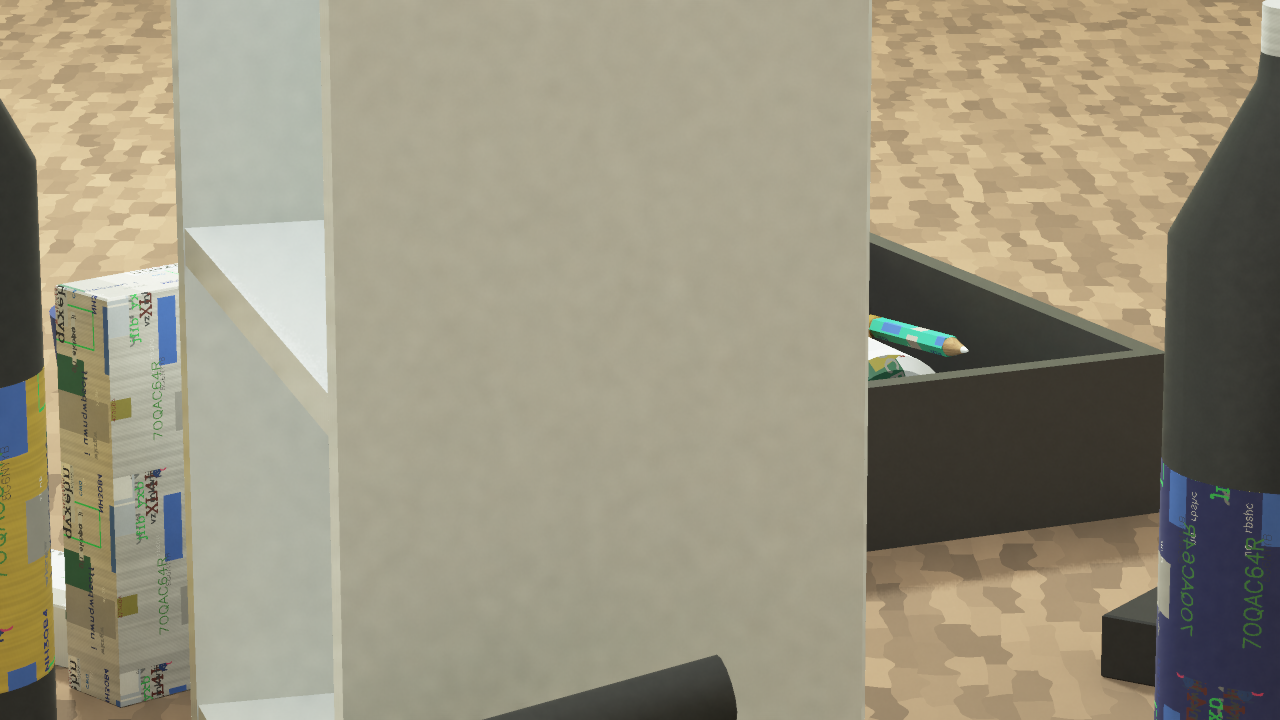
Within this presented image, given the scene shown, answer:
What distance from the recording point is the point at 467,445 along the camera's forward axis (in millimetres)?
1338

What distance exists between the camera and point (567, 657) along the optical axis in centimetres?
136.4

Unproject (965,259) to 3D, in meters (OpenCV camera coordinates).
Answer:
(0.190, -0.059, 2.470)

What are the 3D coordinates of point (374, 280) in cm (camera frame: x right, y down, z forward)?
(-8.3, -2.5, 131.7)

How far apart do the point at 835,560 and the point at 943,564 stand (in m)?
0.486

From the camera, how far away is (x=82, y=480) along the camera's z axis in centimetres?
166.4

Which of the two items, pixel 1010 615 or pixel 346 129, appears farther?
pixel 1010 615

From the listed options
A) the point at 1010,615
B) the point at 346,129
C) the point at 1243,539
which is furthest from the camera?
the point at 1010,615

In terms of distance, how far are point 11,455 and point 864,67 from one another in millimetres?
384

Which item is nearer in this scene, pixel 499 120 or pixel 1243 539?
pixel 499 120

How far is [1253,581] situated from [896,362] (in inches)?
21.61

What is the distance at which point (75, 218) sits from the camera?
2.591m

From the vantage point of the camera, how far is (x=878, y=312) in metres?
2.160

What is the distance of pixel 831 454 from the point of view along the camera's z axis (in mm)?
1373

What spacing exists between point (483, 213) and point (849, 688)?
0.206 meters

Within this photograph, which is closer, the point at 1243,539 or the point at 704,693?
the point at 704,693

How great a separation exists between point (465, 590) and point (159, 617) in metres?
0.354

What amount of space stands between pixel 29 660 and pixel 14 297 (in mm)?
138

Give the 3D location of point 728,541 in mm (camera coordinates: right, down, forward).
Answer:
(29, 59, 1370)

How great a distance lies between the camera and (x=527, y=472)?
1.346m

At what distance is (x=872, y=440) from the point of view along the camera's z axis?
1.871 meters

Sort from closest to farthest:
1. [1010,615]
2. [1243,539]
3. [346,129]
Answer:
[346,129]
[1243,539]
[1010,615]

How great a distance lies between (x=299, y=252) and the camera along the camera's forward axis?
5.064 ft
